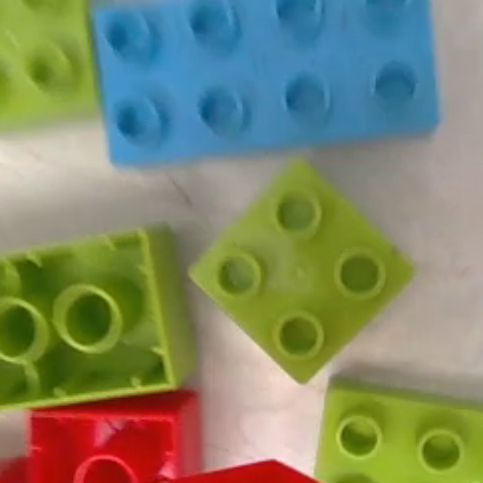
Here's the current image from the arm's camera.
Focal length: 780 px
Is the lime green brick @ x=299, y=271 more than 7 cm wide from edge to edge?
nope

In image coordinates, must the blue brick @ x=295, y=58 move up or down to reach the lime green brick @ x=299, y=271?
down

